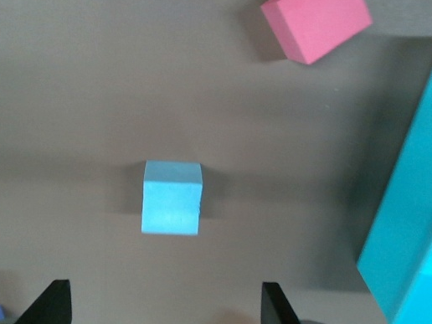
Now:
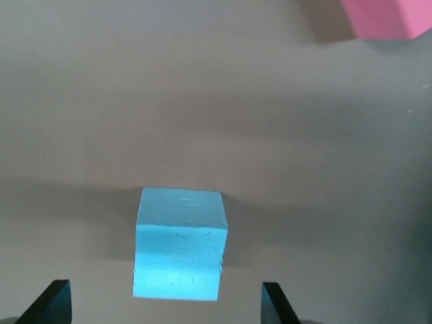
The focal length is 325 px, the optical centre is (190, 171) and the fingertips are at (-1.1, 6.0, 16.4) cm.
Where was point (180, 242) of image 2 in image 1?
[172, 194]
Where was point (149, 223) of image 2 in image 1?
[151, 180]
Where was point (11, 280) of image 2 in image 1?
[49, 230]
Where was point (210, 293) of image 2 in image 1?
[192, 229]
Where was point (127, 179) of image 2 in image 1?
[135, 155]
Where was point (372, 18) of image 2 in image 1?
[290, 49]
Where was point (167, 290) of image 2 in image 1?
[164, 227]
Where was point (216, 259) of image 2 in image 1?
[196, 205]
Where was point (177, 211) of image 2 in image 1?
[169, 174]
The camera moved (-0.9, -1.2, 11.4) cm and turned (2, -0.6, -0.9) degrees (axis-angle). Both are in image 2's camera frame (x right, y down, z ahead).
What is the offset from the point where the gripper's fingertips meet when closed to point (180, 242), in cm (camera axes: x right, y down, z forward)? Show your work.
Same point in image 1: (172, 194)
Lens distortion: small
Corrected for the turn = (172, 194) rotated by (-2, 0.6, 0.9) degrees = (175, 205)
Shift in y = 205 - 242 = -37 px
Pixels from centre = 205 - 171 = 34 px
Depth = (focal length · move down - pixels from centre · move ahead) / shift = (325 · (-1.2) - 34 · 11.4) / (-37) = (-390 - 387.6) / (-37) = -777.6 / (-37) = 21.0 cm
Right of the camera = (x - centre x) · depth / focal length = (180 - 190) · 21.0 / 325 = -0.6 cm
Down from the camera = (y - centre y) · depth / focal length = (242 - 171) · 21.0 / 325 = 4.6 cm
Offset = (right, down, depth) - fingertips = (-0.6, 4.6, 21.0) - (-1.1, 6.0, 16.4) = (0.5, -1.4, 4.6) cm
Between the fingers? no
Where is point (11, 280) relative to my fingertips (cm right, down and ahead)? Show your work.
Same point in image 1: (49, 230)
Lens distortion: small
Corrected for the turn = (49, 230) rotated by (-2, 0.6, 0.9) degrees = (51, 239)
Shift in y = 239 - 280 = -41 px
Pixels from centre = 239 - 171 = 68 px
Depth = (focal length · move down - pixels from centre · move ahead) / shift = (325 · (-1.2) - 68 · 11.4) / (-41) = (-390 - 775.2) / (-41) = -1165.2 / (-41) = 28.4 cm
Right of the camera ≈ -15.9 cm
Down from the camera ≈ 9.7 cm
Offset = (right, down, depth) - fingertips = (-15.9, 9.7, 28.4) - (-1.1, 6.0, 16.4) = (-14.8, 3.7, 12.0) cm
Between the fingers? no
